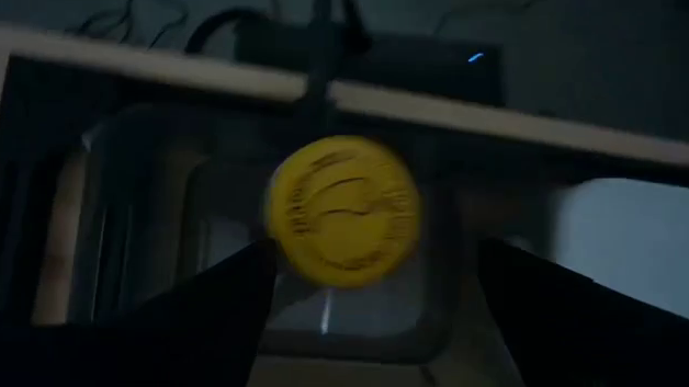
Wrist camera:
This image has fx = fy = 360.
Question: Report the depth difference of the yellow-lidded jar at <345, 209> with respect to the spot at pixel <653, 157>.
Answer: -11.4 centimetres

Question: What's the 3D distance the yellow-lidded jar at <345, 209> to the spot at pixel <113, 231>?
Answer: 15.7 centimetres

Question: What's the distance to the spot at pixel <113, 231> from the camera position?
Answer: 20.2 centimetres

